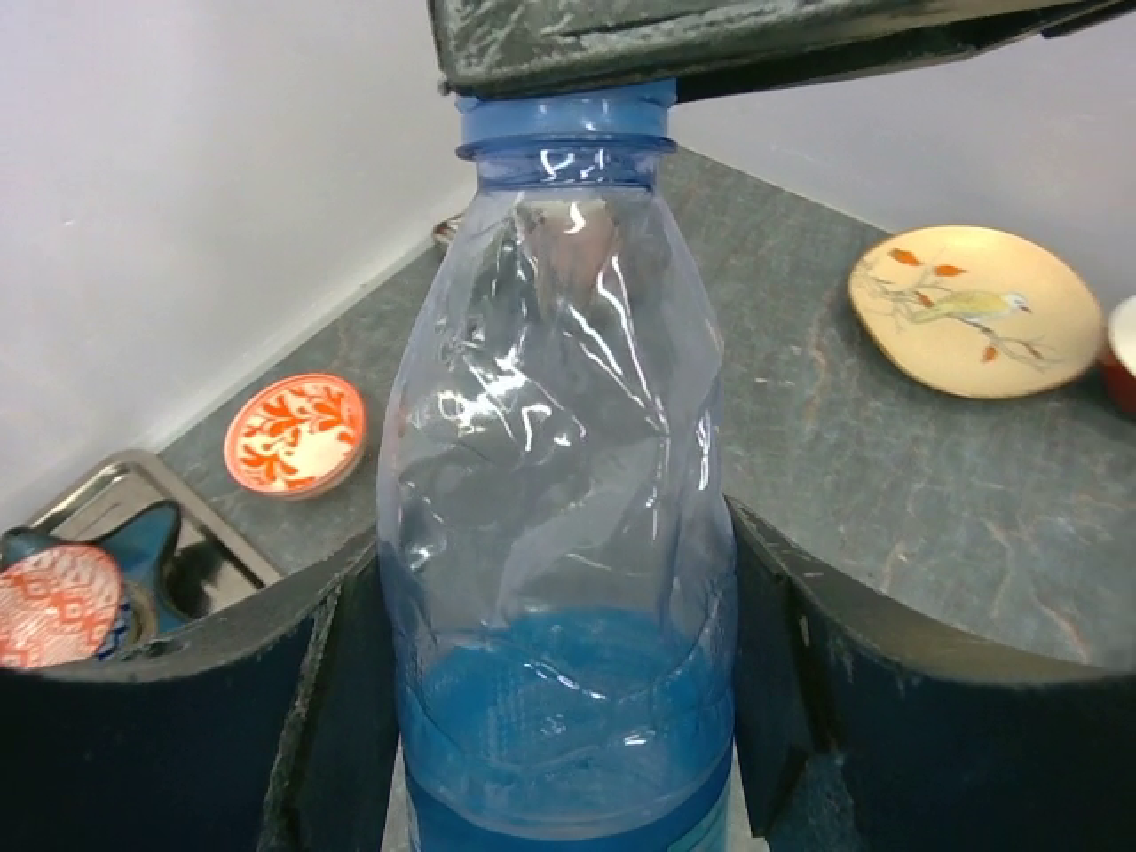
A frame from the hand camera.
[request] To reach the bird-painted plate near 977,311, which vertical direction in the picture must the red patterned saucer near 293,442 travel?
[reply] up
[request] which way does the red patterned saucer near 293,442 need to move to get to the blue bottle? left or right?
[reply] right
[request] How does the blue bottle compare with the red patterned saucer near 293,442 in distance from the camera? Answer farther or closer.
[reply] closer
[request] To get to the red patterned saucer near 293,442 in this view, which way must the bird-painted plate near 977,311 slide, left or right?
[reply] left
[request] Looking at the gripper camera image, is the bird-painted plate near 977,311 wider than 42 centimetres? (yes/no)
[reply] no
